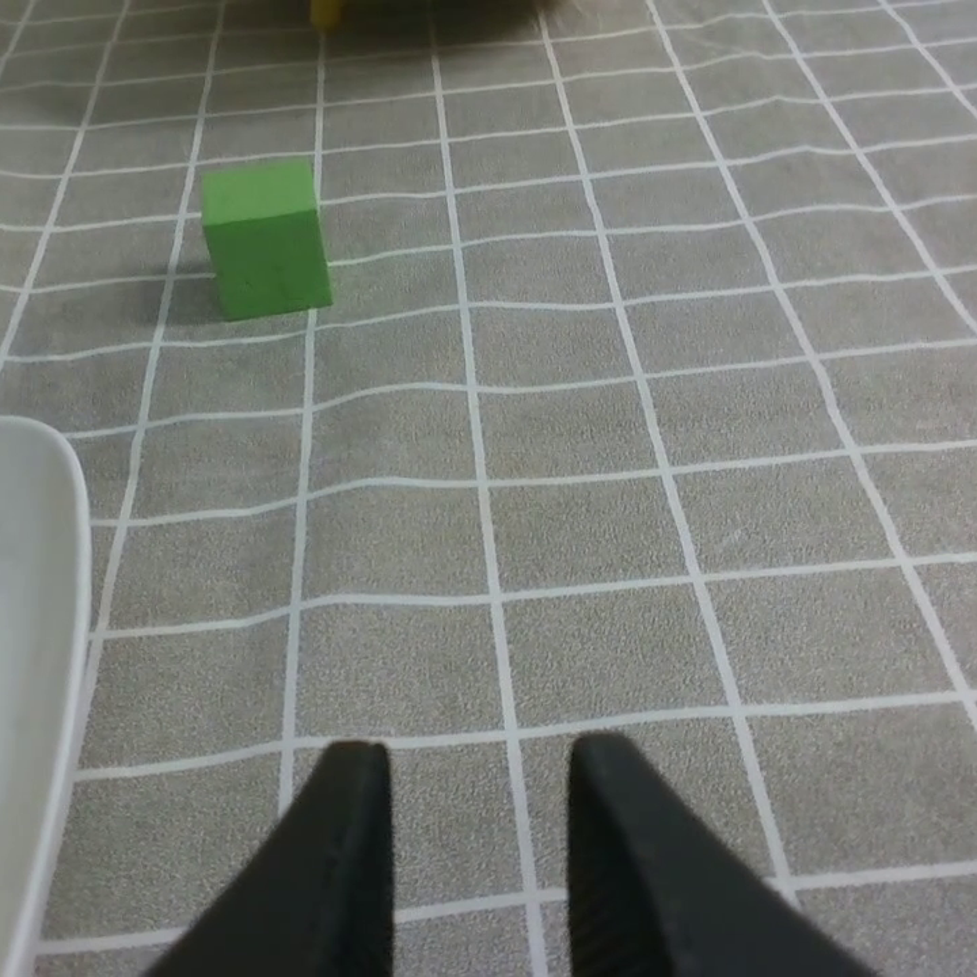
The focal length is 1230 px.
Assuming grippers parked at each side edge of the image and the closer one picks things up, will the left gripper pick up the cube at <266, 240>?
yes
For someone behind the camera facing the same way, is the cube at <266, 240> on their right-hand side?
no
